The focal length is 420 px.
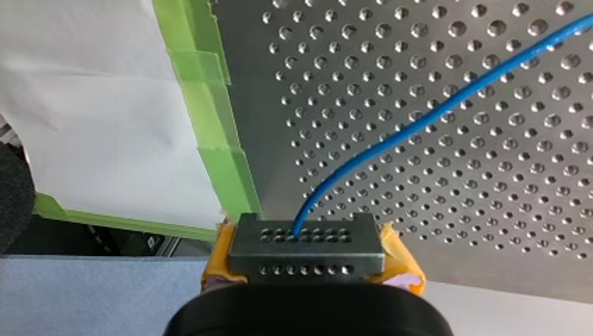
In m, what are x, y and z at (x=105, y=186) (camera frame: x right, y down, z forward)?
(-0.210, 0.008, 0.460)

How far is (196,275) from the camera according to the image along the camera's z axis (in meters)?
0.49

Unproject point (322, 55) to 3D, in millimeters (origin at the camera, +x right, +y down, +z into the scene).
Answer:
(15, -79, 269)

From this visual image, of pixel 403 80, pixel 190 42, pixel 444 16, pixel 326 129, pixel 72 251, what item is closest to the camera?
pixel 444 16

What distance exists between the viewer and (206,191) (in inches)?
16.18

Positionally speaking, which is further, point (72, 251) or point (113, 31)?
point (72, 251)

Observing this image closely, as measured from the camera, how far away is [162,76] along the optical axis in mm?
321

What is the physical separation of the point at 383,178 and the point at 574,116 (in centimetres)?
13.3

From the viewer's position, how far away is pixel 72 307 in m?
0.53

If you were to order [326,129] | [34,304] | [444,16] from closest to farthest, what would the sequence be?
[444,16] → [326,129] → [34,304]

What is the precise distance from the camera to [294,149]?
0.34 metres

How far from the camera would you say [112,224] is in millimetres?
518

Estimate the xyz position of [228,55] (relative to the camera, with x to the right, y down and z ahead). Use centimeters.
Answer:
(-4.8, -8.5, 28.9)

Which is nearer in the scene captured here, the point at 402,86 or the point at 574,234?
the point at 402,86

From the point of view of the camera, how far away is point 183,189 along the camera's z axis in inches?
16.54

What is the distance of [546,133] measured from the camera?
267 millimetres

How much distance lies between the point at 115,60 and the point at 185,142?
0.08m

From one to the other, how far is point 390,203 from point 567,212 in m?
0.13

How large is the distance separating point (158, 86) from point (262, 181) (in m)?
0.12

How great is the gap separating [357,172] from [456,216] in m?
0.09

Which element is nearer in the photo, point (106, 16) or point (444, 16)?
point (444, 16)

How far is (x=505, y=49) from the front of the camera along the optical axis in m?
0.24

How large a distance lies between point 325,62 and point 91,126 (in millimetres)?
245
